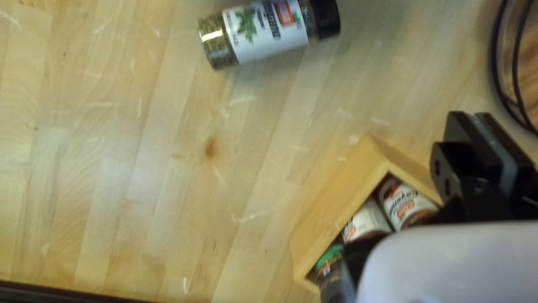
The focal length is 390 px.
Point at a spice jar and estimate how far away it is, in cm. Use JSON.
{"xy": [257, 29], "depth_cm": 30.2}
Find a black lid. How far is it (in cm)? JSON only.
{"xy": [322, 0], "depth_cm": 30.6}
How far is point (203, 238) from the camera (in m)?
0.409
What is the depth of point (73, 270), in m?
0.398
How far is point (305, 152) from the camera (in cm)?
39.0
